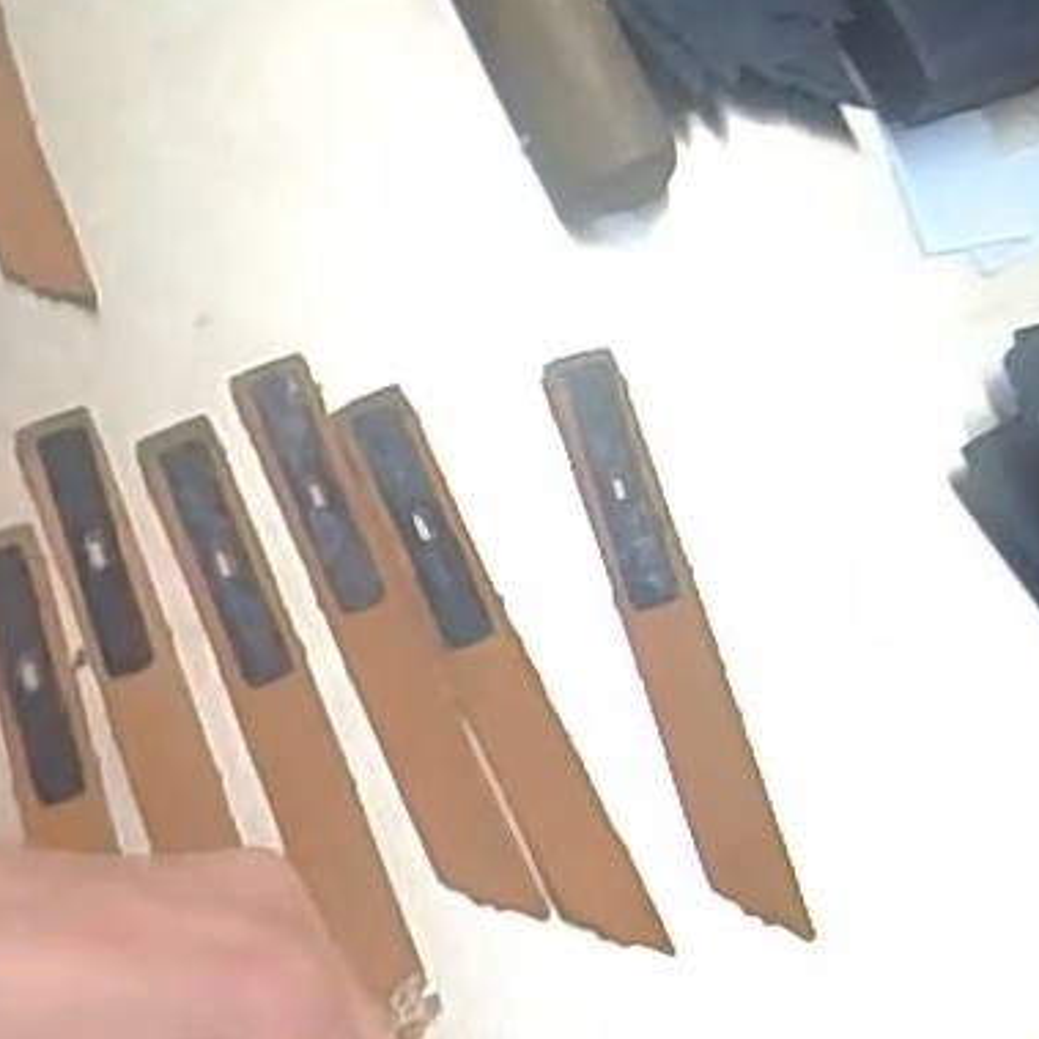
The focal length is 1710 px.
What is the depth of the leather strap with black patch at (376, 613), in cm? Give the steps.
Edge pixels: (258, 367), (501, 911)
Actual size ≈ 11.9 cm
Size in the image = sqrt((501 - 258)^2 + (911 - 367)^2) = 596 px
Depth = focal length * actual size / size in the image = 1710 * 11.9 / 596 = 34.1 cm
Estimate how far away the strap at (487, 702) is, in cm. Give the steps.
Edge pixels: (359, 400), (622, 944)
Actual size ≈ 12.0 cm
Size in the image = sqrt((622 - 359)^2 + (944 - 400)^2) = 604 px
Depth = focal length * actual size / size in the image = 1710 * 12.0 / 604 = 34.0 cm
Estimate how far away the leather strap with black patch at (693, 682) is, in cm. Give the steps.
Edge pixels: (571, 356), (767, 927)
Actual size ≈ 12.0 cm
Size in the image = sqrt((767 - 571)^2 + (927 - 356)^2) = 604 px
Depth = focal length * actual size / size in the image = 1710 * 12.0 / 604 = 34.0 cm
